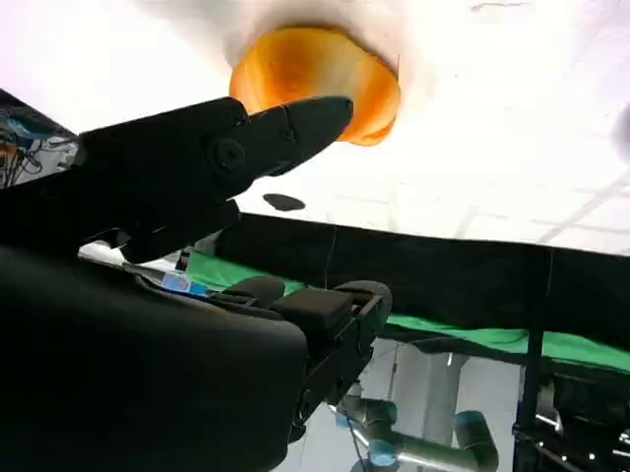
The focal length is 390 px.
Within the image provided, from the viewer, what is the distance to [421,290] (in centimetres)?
81.6

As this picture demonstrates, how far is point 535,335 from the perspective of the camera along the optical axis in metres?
0.725

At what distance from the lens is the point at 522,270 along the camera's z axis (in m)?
0.749

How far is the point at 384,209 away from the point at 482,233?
0.128 m

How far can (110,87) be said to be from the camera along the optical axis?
29.2 centimetres

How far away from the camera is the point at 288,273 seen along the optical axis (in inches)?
34.57

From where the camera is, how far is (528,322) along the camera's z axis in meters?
0.741

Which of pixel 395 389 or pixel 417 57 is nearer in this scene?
pixel 417 57

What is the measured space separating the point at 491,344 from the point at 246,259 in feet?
1.927

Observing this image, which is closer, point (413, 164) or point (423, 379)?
point (413, 164)

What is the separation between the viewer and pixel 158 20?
213mm

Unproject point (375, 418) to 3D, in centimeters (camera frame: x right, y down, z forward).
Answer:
(16.3, 48.7, 104.3)

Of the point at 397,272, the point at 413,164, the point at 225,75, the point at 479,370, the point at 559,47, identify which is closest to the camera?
the point at 559,47

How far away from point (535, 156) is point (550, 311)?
0.574m

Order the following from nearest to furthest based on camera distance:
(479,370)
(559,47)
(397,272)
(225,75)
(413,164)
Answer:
(559,47), (225,75), (413,164), (397,272), (479,370)

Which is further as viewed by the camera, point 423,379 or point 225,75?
point 423,379

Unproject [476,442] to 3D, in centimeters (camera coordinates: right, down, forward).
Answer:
(55.2, 69.7, 130.5)

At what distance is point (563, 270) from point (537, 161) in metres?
0.555

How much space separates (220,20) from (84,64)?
131 millimetres

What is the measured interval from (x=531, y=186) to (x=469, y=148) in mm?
83

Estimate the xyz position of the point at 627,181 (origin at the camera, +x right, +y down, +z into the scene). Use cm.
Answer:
(23.7, -4.4, 29.0)

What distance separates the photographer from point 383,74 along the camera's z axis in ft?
0.657

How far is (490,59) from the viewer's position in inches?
7.66
